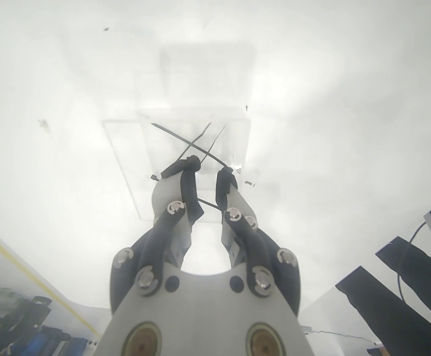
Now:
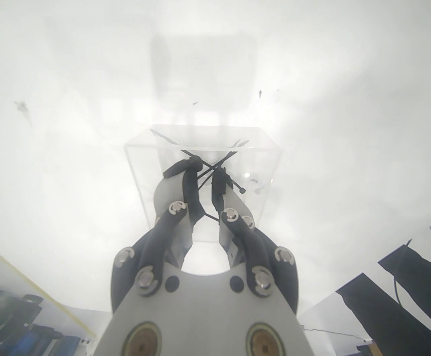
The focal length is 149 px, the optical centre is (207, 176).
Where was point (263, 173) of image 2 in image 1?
[257, 172]
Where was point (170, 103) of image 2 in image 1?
[168, 110]
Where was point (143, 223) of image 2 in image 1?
[146, 221]
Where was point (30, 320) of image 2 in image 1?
[40, 322]
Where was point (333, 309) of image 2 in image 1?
[341, 311]
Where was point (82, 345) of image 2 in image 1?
[89, 346]
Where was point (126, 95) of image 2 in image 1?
[129, 104]
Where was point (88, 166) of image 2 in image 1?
[96, 169]
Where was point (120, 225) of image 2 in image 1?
[125, 224]
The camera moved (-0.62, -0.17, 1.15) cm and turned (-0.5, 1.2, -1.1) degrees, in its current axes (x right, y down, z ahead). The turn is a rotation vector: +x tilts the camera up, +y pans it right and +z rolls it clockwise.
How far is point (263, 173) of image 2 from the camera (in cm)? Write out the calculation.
Same point in image 1: (257, 172)
Lens distortion: small
Without the rotation = (257, 172) rotated by (0.5, -1.2, 1.1) degrees = (254, 172)
Parallax in x = 254 - 263 = -9 px, too small to triangulate
Estimated depth ~ 14.6 cm
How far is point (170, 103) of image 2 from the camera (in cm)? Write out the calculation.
Same point in image 1: (168, 110)
Lens distortion: small
Without the rotation = (168, 110) rotated by (0.5, -1.2, 1.1) degrees = (166, 107)
Parallax in x = 166 - 170 = -4 px, too small to triangulate
Estimated depth ~ 11.7 cm
